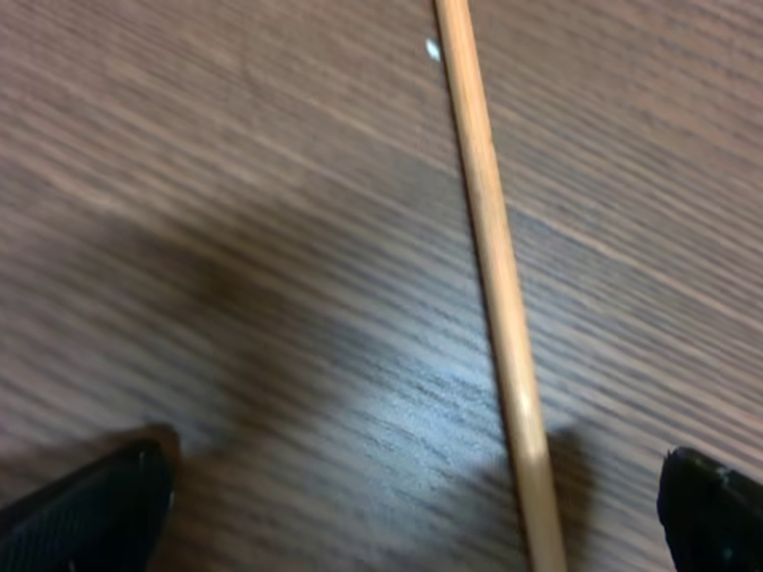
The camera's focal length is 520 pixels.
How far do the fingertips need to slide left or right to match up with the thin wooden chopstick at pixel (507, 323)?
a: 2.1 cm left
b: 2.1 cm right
b
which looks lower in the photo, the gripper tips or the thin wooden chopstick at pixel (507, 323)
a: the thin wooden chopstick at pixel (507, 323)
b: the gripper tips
b
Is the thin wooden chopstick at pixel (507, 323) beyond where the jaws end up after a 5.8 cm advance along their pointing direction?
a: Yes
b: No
b
